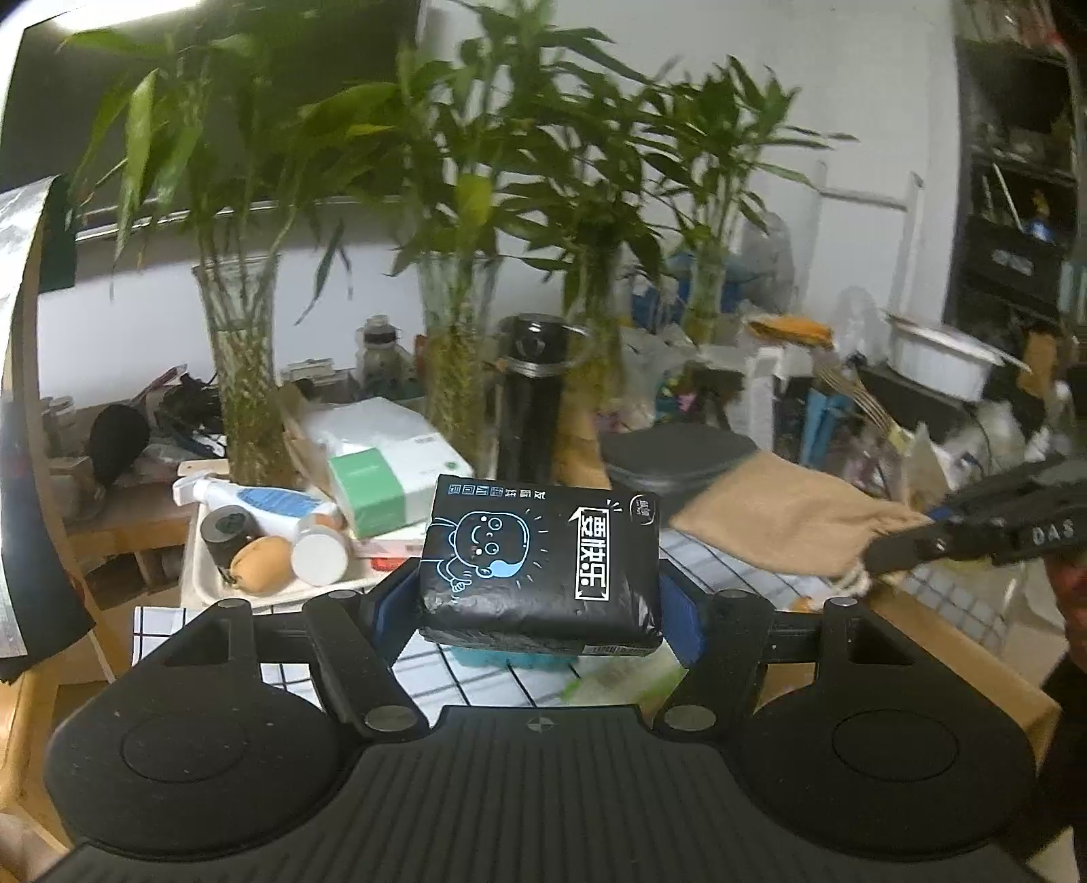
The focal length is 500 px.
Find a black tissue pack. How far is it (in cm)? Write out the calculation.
Location: (539, 554)
Edge pixels: (421, 558), (659, 578)
Size in the image = sqrt((659 - 421)^2 + (578 - 558)^2) = 239 px
Physical size ≈ 6.8 cm
Depth = focal length * physical size / size in the image = 500 * 6.8 / 239 = 14.2 cm
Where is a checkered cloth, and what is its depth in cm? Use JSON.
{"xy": [475, 679], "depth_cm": 38.0}
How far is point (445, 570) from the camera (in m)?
0.14
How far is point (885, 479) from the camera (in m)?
0.66
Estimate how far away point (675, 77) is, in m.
1.09
